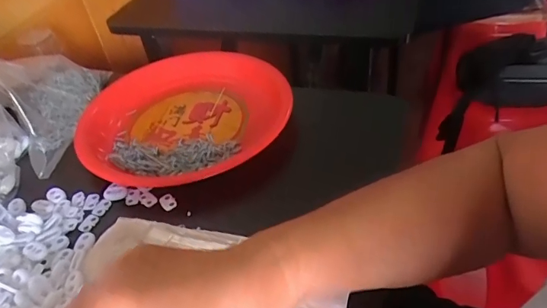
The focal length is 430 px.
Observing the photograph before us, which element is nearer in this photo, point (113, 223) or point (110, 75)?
point (113, 223)

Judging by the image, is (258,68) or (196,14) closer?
(258,68)

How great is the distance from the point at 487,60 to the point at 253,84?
66.8cm

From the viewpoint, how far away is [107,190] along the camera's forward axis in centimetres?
41.4

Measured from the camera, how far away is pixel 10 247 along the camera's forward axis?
1.188ft

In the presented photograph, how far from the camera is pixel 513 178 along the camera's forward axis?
0.312 metres

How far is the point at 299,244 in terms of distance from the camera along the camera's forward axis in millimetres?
253

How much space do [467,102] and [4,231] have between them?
0.835 m

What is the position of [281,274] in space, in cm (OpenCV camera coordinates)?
(0.4, 6.6, 23.5)

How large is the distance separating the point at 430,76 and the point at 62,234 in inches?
48.68

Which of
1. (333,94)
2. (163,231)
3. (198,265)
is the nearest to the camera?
(198,265)

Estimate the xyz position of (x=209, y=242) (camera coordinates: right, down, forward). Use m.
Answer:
(-0.052, 0.072, 0.352)

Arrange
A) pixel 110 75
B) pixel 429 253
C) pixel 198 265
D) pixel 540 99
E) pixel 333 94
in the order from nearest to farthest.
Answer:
pixel 198 265 < pixel 429 253 < pixel 333 94 < pixel 110 75 < pixel 540 99

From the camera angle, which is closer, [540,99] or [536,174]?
[536,174]

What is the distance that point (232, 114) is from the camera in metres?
0.487

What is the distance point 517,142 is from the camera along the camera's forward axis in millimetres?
331

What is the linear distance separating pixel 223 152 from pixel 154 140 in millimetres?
84

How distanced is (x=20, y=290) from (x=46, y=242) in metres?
0.054

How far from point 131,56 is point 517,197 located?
2.136 ft

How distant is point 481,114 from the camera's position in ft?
2.911

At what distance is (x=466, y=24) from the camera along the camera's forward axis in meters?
1.239

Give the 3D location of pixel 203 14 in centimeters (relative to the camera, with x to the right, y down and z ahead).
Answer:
(-14.5, -28.7, 88.5)

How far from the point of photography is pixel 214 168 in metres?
0.400
